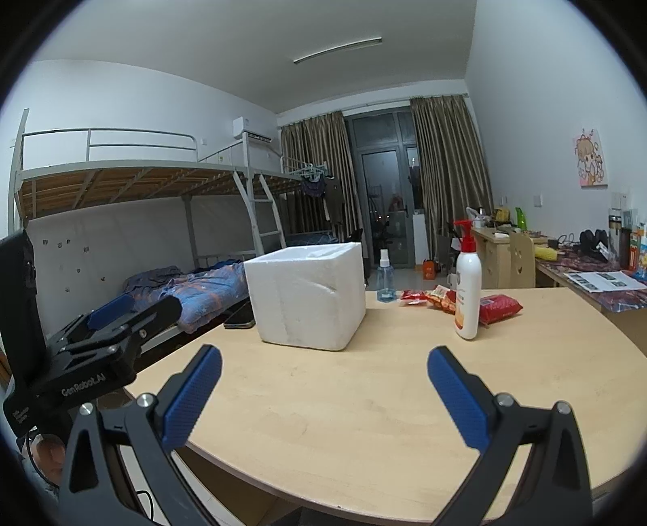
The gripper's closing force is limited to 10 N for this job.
> Find the distance between point (249, 131) and the dark phone at (241, 316).
353 centimeters.
> I'd like the distance from the camera to point (302, 128).
381 centimeters.
> Quick one: depth of point (243, 325)?
54 centimeters.
> Camera-to-dark phone at (241, 316) range?
59 centimeters.
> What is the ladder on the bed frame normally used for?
It is used for climbing up to and down from the top bunk.
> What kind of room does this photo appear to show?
It appears to be a dormitory-style bedroom with a metal bunk bed and desks.
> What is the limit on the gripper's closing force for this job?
10 N
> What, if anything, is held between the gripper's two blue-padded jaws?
Nothing
